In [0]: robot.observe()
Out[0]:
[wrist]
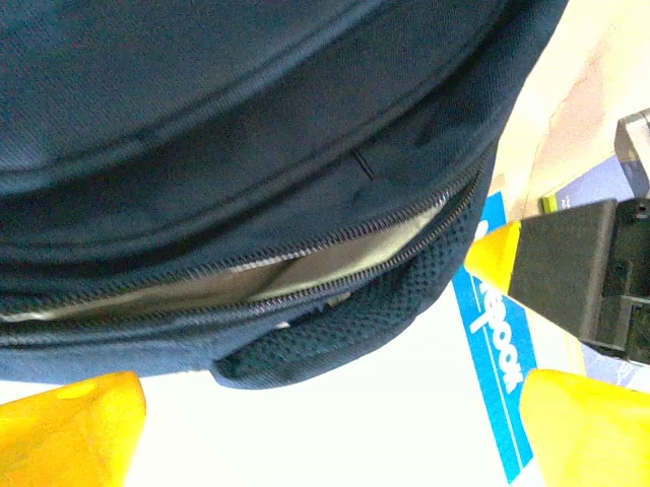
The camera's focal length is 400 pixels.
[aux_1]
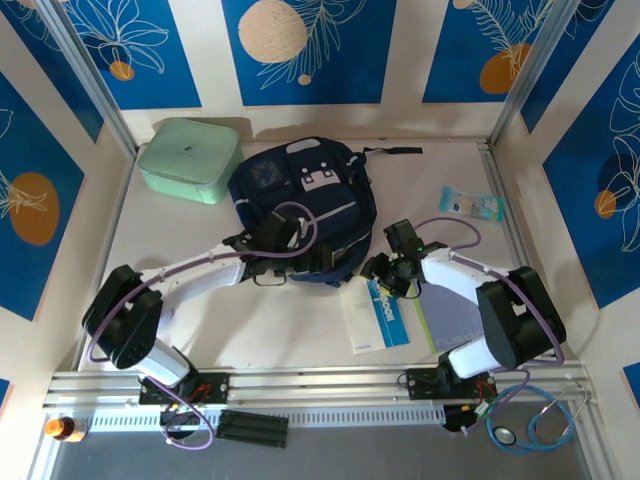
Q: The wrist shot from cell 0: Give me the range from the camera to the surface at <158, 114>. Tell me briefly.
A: It's roughly 0.105 m from the lens.
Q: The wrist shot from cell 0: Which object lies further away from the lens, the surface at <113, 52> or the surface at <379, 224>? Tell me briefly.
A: The surface at <379, 224> is deeper.
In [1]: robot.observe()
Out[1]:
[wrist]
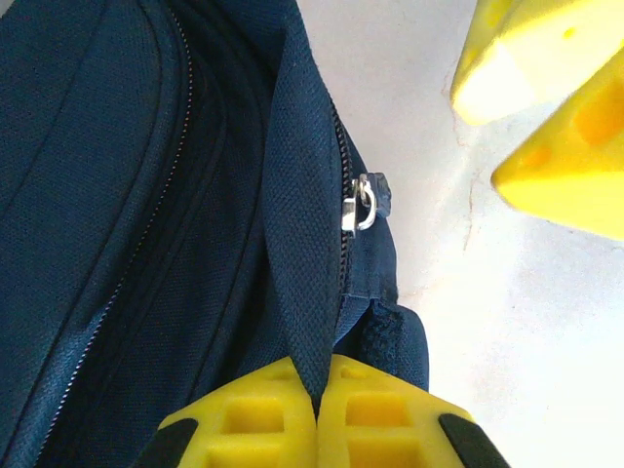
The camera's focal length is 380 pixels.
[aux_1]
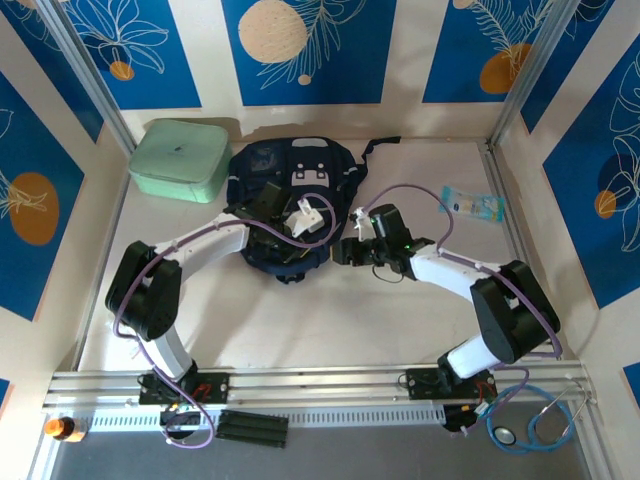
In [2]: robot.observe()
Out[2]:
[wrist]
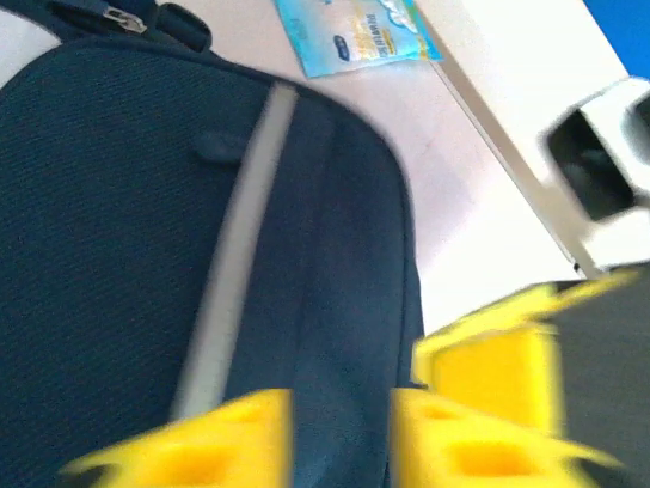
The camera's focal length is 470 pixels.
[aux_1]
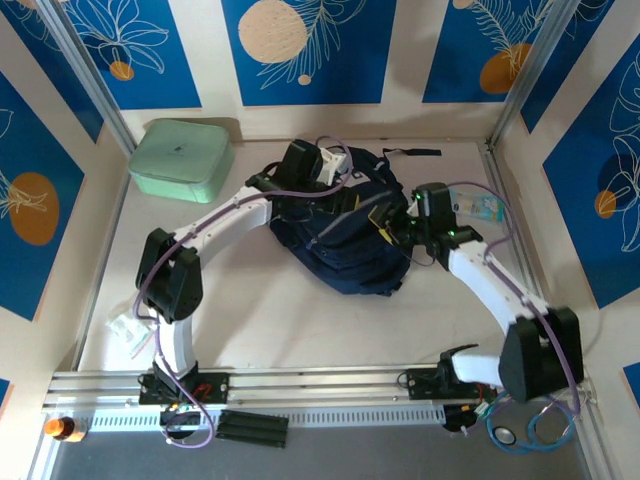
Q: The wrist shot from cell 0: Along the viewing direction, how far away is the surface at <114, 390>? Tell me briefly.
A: The depth is 0.083 m.
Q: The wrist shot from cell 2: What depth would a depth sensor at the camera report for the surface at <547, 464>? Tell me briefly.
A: 0.062 m.
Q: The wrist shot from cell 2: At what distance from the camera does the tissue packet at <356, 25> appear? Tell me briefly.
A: 0.438 m.
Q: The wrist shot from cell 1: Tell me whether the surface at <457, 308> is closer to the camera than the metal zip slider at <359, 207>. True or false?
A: False
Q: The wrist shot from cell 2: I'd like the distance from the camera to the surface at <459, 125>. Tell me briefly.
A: Looks like 0.495 m.
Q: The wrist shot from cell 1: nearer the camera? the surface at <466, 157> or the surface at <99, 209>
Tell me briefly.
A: The closer one is the surface at <99, 209>.
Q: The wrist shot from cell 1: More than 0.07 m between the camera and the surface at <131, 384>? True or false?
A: True
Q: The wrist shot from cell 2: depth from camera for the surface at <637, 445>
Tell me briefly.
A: Roughly 0.109 m from the viewpoint.
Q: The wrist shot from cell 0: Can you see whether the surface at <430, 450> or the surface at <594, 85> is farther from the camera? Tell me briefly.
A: The surface at <594, 85> is the farther one.
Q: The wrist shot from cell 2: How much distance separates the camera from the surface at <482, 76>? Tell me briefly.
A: It's 0.553 m away.
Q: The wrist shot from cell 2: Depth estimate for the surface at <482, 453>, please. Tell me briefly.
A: That's 0.072 m.
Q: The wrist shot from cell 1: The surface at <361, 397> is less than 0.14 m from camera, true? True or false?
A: True
